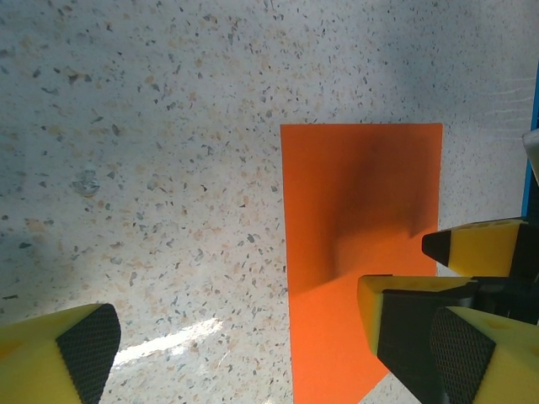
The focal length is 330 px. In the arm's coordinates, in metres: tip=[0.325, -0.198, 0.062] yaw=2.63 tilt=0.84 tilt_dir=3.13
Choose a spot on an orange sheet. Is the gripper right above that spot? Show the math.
Orange sheet: at (362, 181)
Spot straight below the gripper: (183, 277)
Offset right in the image ≈ 0.126 m
Offset up in the image ≈ 0.035 m
Image right, in the arm's axes = (cos(yaw), sin(yaw)) = (cos(2.63), sin(2.63)) = (-0.872, 0.490)
Image up, in the arm's axes = (-sin(yaw), cos(yaw)) = (-0.490, -0.872)
Move = offset right × image right + offset up × image up = 0.126 × (-0.872, 0.490) + 0.035 × (-0.490, -0.872) = (-0.127, 0.031) m
Goal = tip + move = (0.325, -0.198) + (-0.127, 0.031) = (0.198, -0.167) m
Length of the move = √((-0.127)² + 0.031²) = 0.131 m
Lined up (within 0.02 m)? 0.131 ≥ 0.02, so no
